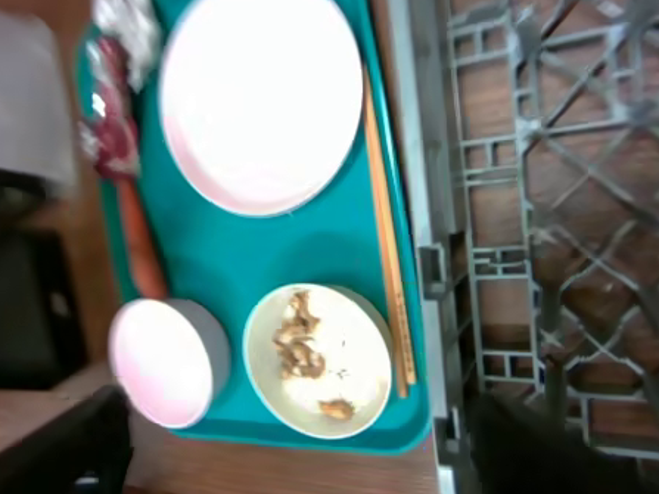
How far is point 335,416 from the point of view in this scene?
0.378m

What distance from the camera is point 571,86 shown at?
11.67 inches

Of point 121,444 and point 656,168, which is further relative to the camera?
point 656,168

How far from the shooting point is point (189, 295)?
0.462 metres

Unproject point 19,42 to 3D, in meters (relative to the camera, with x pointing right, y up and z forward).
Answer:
(-0.309, 0.204, 0.452)

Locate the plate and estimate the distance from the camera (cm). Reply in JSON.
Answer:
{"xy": [261, 95], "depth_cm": 39.0}

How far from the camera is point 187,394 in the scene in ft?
1.459

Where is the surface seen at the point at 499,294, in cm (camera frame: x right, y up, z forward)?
(11.5, -3.2, 33.5)

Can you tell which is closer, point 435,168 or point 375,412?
point 435,168

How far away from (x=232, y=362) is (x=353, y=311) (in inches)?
5.71

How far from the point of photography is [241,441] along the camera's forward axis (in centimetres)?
45.2

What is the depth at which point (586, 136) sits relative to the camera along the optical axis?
29.9cm

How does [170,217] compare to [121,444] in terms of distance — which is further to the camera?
[170,217]

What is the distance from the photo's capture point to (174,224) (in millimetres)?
455

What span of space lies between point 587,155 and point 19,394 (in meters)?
0.705

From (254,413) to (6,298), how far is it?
38.2 centimetres

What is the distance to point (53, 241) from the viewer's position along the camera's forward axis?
53.3 centimetres

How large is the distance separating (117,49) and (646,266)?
0.430 m
